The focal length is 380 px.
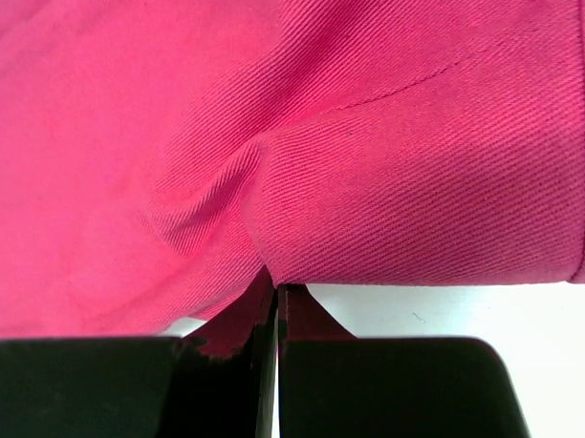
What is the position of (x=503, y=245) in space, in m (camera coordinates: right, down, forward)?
(0.059, 0.007, 0.104)

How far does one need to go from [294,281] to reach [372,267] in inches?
0.93

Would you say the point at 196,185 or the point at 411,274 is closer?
the point at 411,274

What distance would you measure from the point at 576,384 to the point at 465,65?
14.5cm

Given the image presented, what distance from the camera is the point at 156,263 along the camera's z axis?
19.9 cm

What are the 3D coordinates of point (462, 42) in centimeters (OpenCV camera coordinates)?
(5.3, -5.5, 11.6)

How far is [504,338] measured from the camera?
168 millimetres

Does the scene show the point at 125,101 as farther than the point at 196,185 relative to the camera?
Yes

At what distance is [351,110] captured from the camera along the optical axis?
0.13 meters

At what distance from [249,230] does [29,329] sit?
0.775ft

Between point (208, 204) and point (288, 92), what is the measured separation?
2.25 inches

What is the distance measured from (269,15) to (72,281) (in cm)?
20.2

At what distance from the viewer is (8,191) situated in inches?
10.36

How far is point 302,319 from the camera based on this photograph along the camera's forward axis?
87 mm

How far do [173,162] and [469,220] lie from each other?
12.1 centimetres

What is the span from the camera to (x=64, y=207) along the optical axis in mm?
245

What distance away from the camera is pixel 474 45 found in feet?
0.37

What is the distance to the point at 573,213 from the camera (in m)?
0.10

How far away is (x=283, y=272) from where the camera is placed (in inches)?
4.62

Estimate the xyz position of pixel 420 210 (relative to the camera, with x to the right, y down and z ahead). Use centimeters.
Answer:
(3.6, -0.2, 10.6)

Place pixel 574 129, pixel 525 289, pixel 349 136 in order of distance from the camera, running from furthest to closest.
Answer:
pixel 525 289, pixel 349 136, pixel 574 129

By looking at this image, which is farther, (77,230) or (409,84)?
(77,230)

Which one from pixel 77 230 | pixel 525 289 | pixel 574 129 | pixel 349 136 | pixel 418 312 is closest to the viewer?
pixel 574 129
